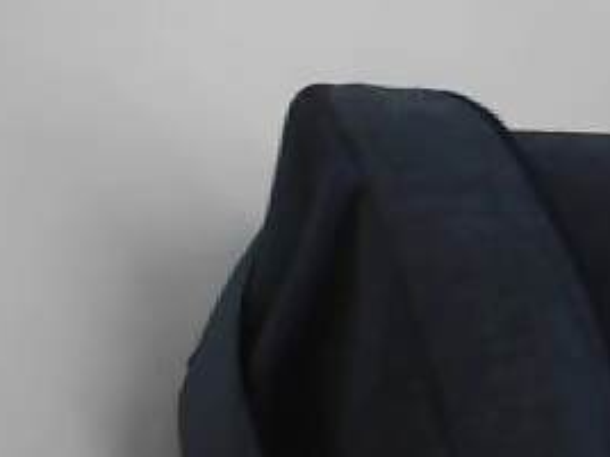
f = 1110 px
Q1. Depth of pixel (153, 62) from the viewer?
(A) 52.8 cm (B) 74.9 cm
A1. A

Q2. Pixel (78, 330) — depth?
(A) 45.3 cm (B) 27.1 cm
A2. A

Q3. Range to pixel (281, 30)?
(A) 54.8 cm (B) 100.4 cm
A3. A

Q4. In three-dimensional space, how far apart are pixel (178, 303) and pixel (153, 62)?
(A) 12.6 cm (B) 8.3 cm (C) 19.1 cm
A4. A

